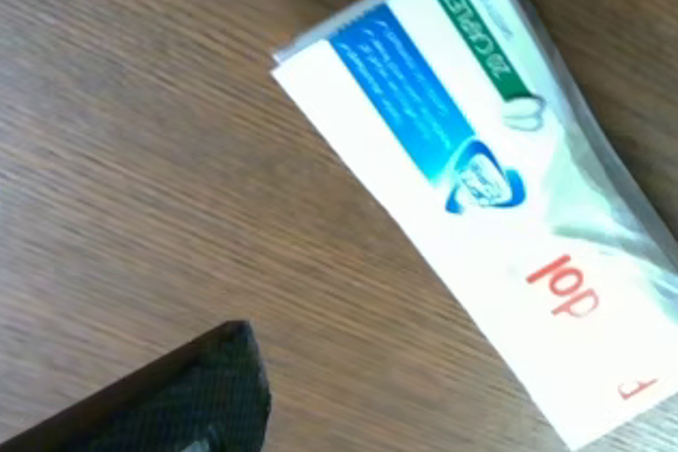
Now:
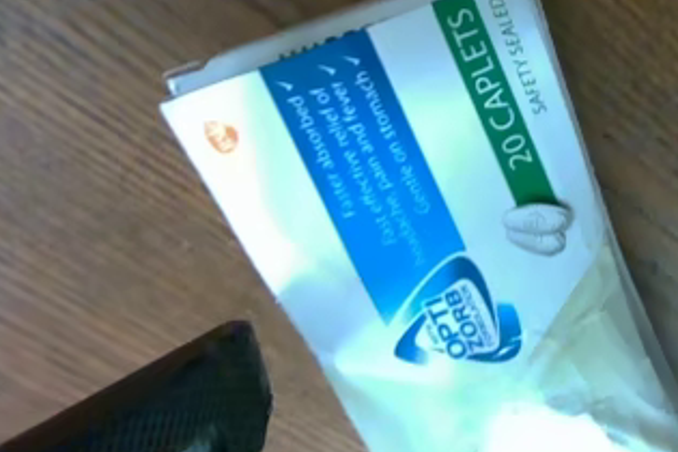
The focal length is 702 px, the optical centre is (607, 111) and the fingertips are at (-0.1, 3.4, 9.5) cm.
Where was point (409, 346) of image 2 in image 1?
[453, 203]
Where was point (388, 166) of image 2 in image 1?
[417, 87]
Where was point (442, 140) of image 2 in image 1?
[447, 66]
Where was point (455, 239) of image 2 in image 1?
[468, 129]
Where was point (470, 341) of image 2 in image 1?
[491, 195]
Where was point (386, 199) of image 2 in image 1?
[419, 109]
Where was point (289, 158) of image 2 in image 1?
[355, 92]
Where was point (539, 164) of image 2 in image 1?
[514, 72]
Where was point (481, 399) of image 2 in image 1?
[508, 233]
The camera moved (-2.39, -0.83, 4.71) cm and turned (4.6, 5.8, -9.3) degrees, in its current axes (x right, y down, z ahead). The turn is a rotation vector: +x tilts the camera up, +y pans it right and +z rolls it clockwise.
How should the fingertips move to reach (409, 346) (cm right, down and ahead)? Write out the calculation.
Match in image 1: (453, 203)
Lens distortion: small
Corrected for the turn = (453, 203) rotated by (-4.6, -5.8, 9.3) degrees = (356, 231)
Shift in y = 231 - 346 = -115 px
Pixels from centre = 231 - 111 = 120 px
Depth = (focal length * move down - pixels from centre * move ahead) / shift = (702 * (-0.83) - 120 * 4.71) / (-115) = (-582.66 - 565.2) / (-115) = -1147.86 / (-115) = 10.0 cm
Right of the camera = (x - centre x) * depth / focal length = (409 - 607) * 10.0 / 702 = -2.8 cm
Down from the camera = (y - centre y) * depth / focal length = (346 - 111) * 10.0 / 702 = 3.3 cm
From the fingertips = (right, down, depth) - fingertips = (-2.8, 3.3, 10.0) - (-0.1, 3.4, 9.5) = (-2.7, -0.1, 0.5) cm
Between the fingers? maybe
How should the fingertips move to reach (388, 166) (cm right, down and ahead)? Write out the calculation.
Match in image 1: (417, 87)
Lens distortion: small
Corrected for the turn = (417, 87) rotated by (-4.6, -5.8, 9.3) degrees = (341, 106)
Shift in y = 106 - 166 = -60 px
Pixels from centre = 106 - 111 = -5 px
Depth = (focal length * move down - pixels from centre * move ahead) / shift = (702 * (-0.83) - (-5) * 4.71) / (-60) = (-582.66 - (-23.55)) / (-60) = -559.11 / (-60) = 9.3 cm
Right of the camera = (x - centre x) * depth / focal length = (388 - 607) * 9.3 / 702 = -2.9 cm
Down from the camera = (y - centre y) * depth / focal length = (166 - 111) * 9.3 / 702 = 0.7 cm
From the fingertips = (right, down, depth) - fingertips = (-2.9, 0.7, 9.3) - (-0.1, 3.4, 9.5) = (-2.8, -2.7, -0.2) cm
Between the fingers? no
